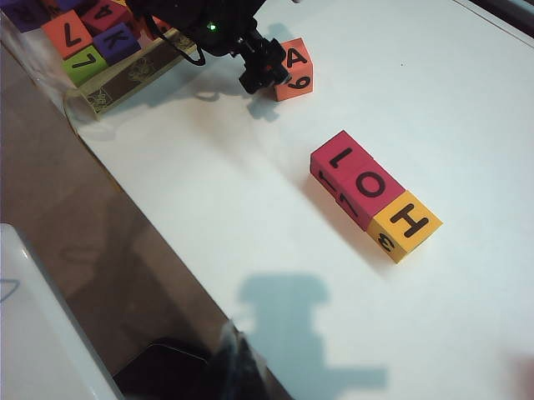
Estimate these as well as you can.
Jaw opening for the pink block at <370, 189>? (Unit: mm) 65
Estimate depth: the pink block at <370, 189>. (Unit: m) 0.392
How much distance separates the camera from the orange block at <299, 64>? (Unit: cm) 48.3
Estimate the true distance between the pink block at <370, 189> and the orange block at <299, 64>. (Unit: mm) 197
